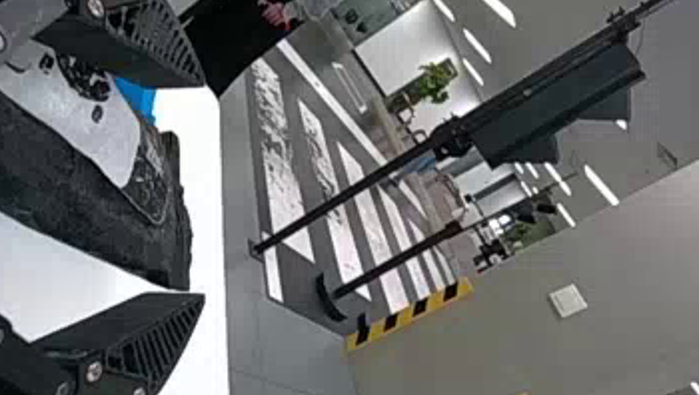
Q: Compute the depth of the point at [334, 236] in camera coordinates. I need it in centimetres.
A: 334.7 centimetres
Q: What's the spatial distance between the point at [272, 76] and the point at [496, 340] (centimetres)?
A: 317.0 centimetres
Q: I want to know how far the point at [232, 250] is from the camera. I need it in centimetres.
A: 205.5 centimetres
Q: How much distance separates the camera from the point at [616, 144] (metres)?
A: 5.039 metres
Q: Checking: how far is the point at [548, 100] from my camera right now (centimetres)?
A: 180.9 centimetres
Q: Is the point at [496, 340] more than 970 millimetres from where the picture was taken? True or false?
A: True
